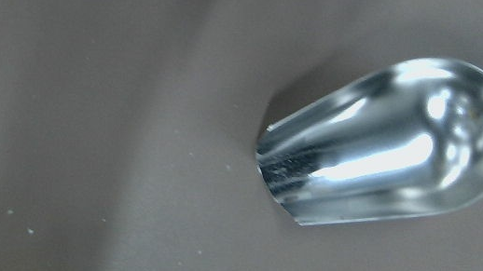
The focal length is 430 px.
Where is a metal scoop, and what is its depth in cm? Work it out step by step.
Position in the image: (374, 155)
Edge pixels: (367, 75), (378, 220)
Apparent size = √((378 - 367)² + (220 - 75)²) = 145 px
Physical size ≈ 9.3 cm
Distance from the camera = focal length · physical size / apparent size = 430 · 9.3 / 145 = 27.6 cm
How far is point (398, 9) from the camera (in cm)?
28.5
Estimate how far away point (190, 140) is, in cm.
29.3
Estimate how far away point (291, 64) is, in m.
0.288
